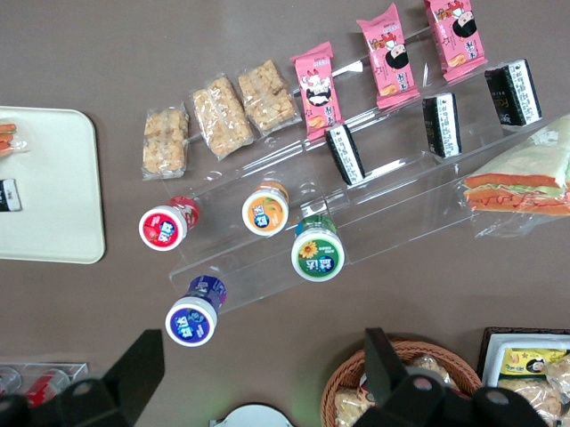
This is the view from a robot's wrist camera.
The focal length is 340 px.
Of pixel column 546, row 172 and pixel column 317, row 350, pixel column 317, row 350 is lower.
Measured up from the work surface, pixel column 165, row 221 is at 169 millimetres.
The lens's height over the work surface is 565 millimetres.
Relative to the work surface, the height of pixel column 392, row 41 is 66 millimetres.
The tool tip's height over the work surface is 428 millimetres.
